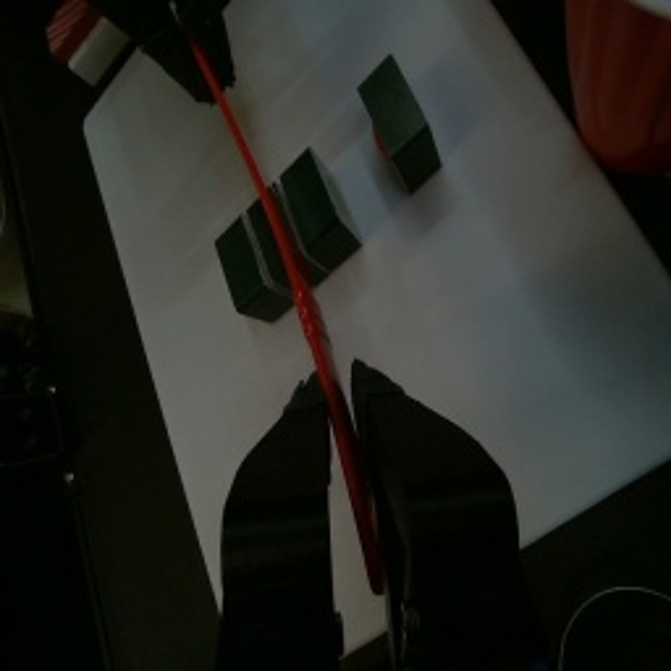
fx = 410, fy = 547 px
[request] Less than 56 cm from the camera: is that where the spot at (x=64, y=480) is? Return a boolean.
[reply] True
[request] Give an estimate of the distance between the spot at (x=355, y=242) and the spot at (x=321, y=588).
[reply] Around 17.2 cm.
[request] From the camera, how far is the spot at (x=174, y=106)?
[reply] Around 30.7 cm.
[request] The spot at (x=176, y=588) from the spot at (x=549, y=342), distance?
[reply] Around 25.1 cm.
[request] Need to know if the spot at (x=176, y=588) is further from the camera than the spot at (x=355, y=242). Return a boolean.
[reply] True
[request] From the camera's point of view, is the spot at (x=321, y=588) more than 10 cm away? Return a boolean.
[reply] False
